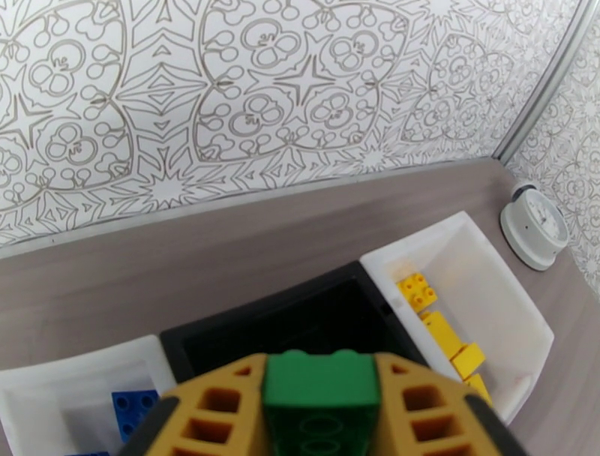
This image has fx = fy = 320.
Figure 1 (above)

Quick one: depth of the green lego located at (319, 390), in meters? ~0.067 m
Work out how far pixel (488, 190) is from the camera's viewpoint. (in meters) ~0.428 m
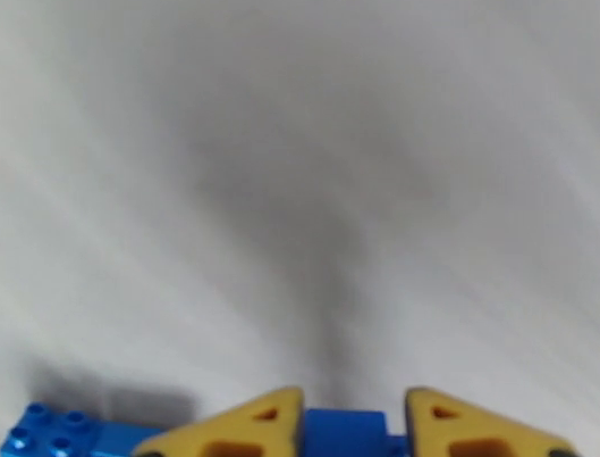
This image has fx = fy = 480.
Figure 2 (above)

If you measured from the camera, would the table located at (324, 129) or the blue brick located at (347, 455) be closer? The blue brick
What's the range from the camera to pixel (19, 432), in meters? ~0.122 m
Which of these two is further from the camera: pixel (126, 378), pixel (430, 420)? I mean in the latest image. Pixel (126, 378)
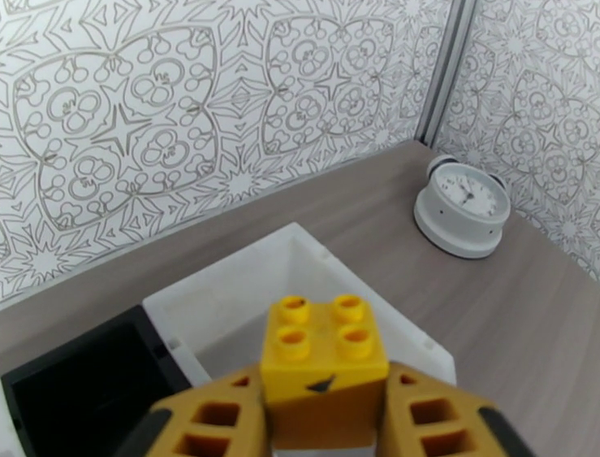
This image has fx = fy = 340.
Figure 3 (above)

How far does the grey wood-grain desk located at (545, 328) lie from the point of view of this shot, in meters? ~0.274 m
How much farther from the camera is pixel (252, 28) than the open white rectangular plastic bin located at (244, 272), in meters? ~0.050 m
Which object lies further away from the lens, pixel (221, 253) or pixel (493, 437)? Pixel (221, 253)
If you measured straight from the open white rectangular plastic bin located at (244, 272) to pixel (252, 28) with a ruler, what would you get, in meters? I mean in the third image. ~0.217 m
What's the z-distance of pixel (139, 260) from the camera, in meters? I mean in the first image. ~0.225 m
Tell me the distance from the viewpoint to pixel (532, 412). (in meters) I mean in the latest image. ~0.207 m
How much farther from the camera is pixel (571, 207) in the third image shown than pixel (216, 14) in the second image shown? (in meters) 0.263 m
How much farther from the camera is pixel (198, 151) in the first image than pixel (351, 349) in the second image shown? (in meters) 0.109 m
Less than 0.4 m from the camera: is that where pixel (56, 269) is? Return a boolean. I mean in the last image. True
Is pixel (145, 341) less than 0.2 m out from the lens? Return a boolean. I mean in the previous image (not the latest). True
